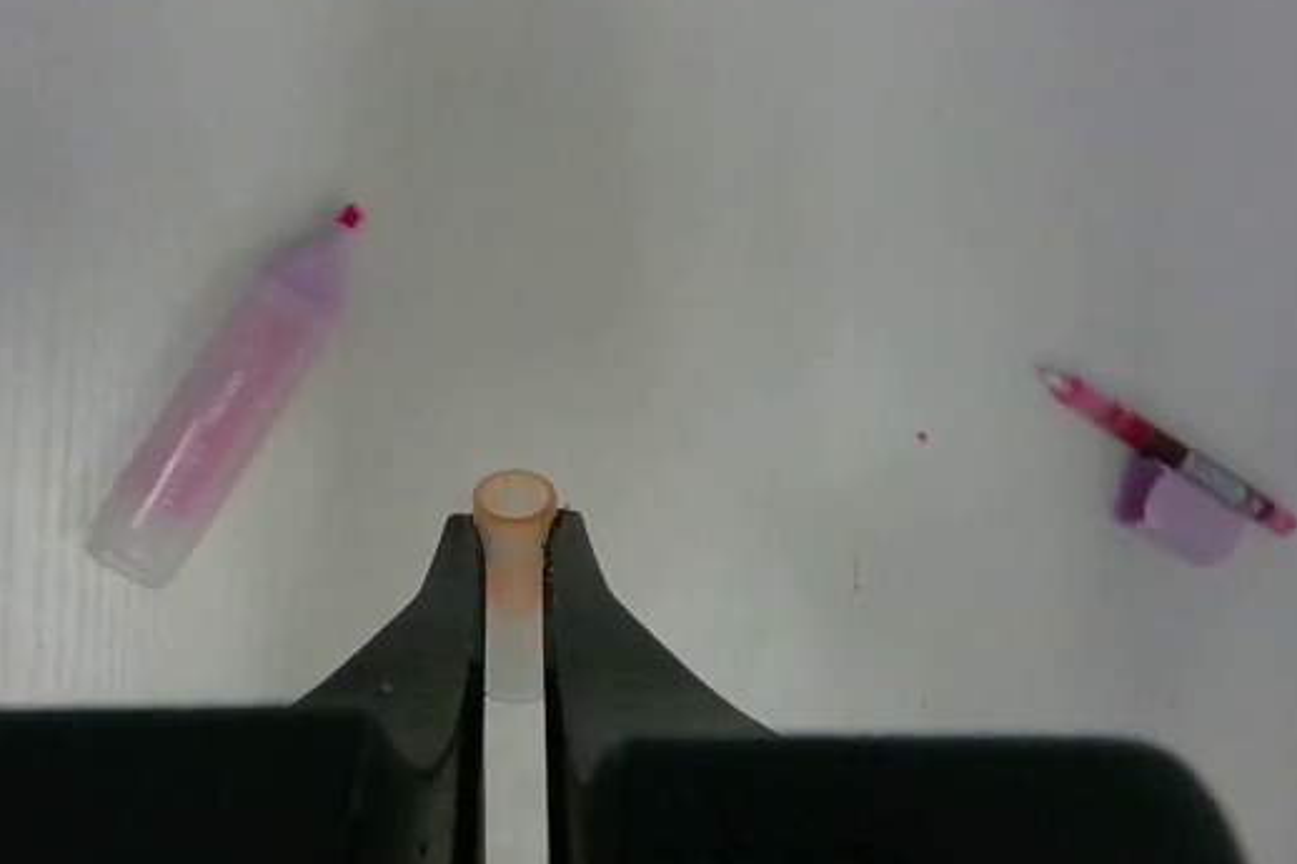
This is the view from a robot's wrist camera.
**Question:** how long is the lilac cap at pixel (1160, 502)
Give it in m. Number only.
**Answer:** 0.04

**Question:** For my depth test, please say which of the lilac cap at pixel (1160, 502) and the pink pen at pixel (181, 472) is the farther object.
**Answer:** lilac cap

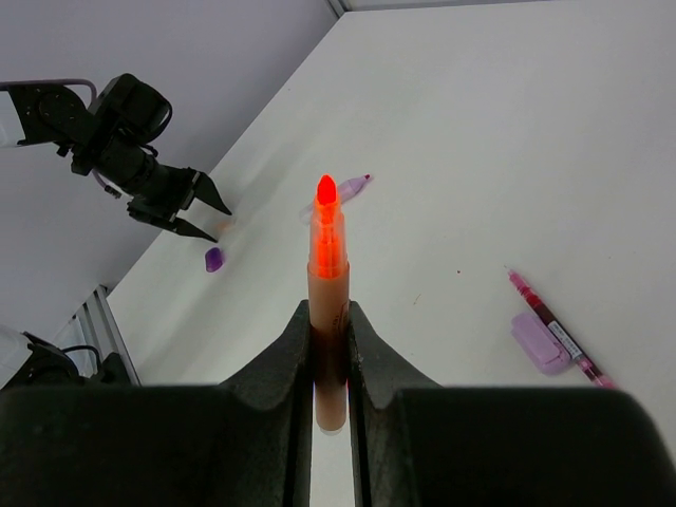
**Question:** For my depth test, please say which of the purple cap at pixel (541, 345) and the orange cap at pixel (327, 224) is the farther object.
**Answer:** purple cap

